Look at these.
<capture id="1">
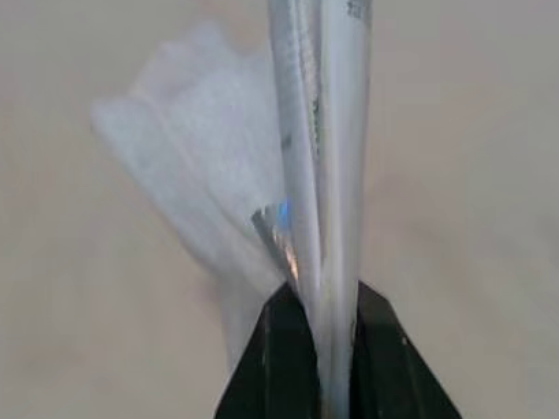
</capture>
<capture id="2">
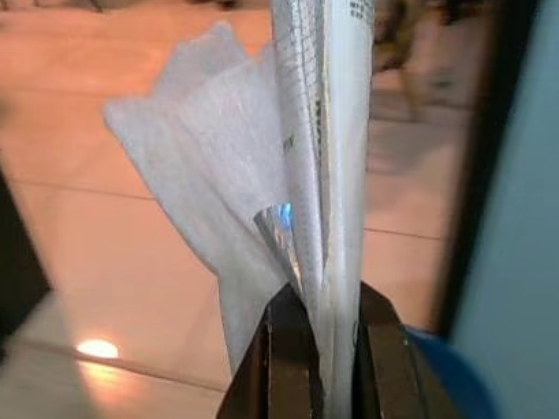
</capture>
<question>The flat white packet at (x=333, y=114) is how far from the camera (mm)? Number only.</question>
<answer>80</answer>
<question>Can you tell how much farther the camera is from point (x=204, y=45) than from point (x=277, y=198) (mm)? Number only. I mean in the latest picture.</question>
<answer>51</answer>
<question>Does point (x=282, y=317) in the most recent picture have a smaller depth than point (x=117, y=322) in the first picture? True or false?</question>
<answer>True</answer>
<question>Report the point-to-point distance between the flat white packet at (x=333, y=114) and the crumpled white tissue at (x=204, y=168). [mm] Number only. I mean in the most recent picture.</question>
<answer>60</answer>
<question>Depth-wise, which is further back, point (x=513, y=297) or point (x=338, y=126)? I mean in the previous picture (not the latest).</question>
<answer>point (x=513, y=297)</answer>
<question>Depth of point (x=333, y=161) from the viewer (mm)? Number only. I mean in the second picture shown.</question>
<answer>77</answer>
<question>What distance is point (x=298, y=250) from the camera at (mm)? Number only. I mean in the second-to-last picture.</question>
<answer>81</answer>
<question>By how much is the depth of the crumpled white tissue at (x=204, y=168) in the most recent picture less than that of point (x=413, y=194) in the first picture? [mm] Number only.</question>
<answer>142</answer>
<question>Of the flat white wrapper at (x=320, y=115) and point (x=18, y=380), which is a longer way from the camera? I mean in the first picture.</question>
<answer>point (x=18, y=380)</answer>
